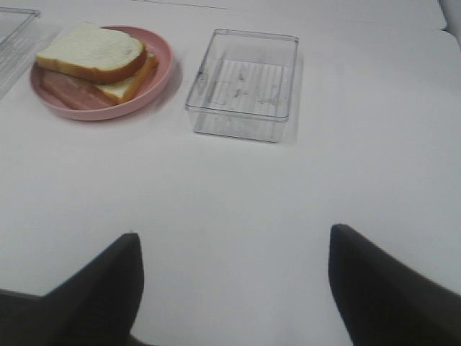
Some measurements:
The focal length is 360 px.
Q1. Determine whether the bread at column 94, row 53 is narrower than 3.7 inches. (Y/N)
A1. N.

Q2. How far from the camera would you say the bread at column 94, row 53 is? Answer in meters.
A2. 0.504 meters.

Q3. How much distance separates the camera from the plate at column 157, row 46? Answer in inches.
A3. 22.7 inches.

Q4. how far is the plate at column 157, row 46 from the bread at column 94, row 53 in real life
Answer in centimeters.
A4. 10.9 centimeters.

